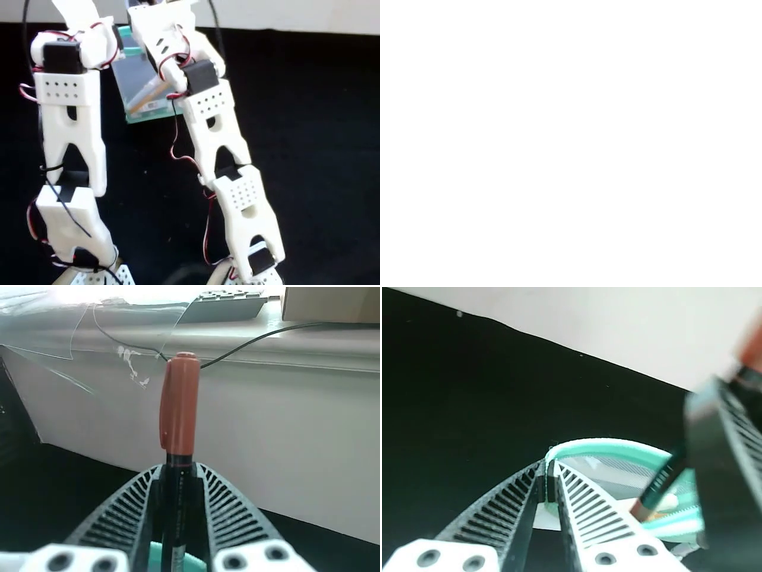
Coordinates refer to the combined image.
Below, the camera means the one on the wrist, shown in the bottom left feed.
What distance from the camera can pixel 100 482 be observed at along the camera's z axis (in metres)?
0.547

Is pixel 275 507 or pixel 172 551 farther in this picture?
pixel 275 507

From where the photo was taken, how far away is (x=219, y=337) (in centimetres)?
28.1

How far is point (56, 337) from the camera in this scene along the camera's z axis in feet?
1.205

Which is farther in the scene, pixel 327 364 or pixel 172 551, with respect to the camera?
pixel 327 364

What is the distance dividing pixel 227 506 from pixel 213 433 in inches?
11.03

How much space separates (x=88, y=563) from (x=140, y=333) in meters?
0.293

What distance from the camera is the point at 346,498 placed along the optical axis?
33.9 cm

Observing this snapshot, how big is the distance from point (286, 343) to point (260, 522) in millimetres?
207

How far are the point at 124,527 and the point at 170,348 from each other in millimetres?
252

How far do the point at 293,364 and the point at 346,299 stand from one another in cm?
6.8

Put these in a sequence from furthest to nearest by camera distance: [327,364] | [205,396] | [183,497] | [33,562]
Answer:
[205,396]
[327,364]
[183,497]
[33,562]

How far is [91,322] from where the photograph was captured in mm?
358

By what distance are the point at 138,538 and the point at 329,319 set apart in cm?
25.4

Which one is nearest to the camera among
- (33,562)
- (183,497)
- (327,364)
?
(33,562)

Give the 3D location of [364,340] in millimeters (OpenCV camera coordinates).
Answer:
(151, -72, 230)

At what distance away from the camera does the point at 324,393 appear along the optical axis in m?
0.276

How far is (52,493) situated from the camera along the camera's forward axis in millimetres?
538

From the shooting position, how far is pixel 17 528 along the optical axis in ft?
1.549

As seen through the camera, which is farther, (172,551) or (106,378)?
(106,378)

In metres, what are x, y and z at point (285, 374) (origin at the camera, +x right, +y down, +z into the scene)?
(0.101, -0.053, 0.280)

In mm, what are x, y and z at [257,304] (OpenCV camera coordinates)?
(78, -136, 306)

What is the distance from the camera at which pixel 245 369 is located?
0.296 m
